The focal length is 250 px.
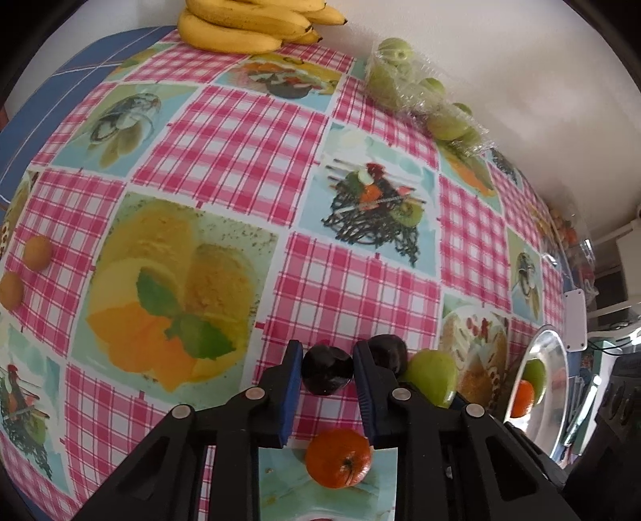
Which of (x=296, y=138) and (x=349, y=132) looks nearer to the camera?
(x=296, y=138)

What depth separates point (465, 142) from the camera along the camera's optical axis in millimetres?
227

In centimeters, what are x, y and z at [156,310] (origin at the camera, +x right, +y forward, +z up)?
(-9.5, 11.5, -1.6)

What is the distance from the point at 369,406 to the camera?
78mm

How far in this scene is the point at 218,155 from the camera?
14.8cm

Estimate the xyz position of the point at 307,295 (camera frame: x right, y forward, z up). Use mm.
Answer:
(-10, 147, -8)

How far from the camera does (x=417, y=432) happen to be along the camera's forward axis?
0.060 metres

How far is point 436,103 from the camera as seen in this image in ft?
0.618

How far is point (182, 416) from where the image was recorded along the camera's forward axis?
61 millimetres

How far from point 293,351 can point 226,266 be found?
65 mm

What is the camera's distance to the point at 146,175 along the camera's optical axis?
126mm

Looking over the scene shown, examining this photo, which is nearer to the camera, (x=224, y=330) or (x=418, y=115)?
(x=224, y=330)

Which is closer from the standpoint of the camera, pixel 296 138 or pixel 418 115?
pixel 296 138

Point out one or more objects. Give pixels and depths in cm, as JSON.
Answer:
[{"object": "dark round plum", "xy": [327, 375], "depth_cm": 11.6}]

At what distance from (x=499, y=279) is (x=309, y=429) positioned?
242mm

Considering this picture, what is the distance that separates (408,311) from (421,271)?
0.116 feet

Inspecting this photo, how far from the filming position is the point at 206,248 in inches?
5.24

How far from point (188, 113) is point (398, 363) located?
0.245m
